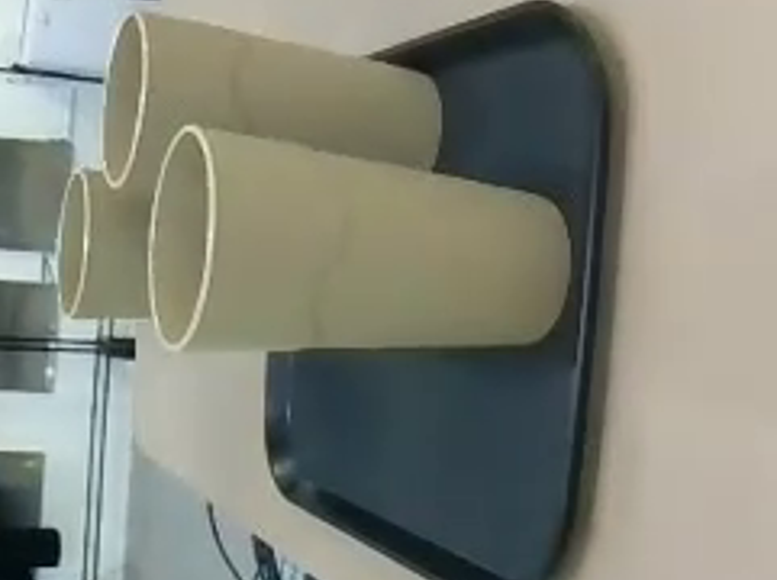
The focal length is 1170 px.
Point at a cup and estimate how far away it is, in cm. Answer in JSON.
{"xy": [178, 69], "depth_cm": 50.9}
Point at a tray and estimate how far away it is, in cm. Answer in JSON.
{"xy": [436, 455], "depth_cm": 56.6}
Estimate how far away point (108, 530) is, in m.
4.434
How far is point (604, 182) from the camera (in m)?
0.438
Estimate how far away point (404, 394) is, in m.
0.597
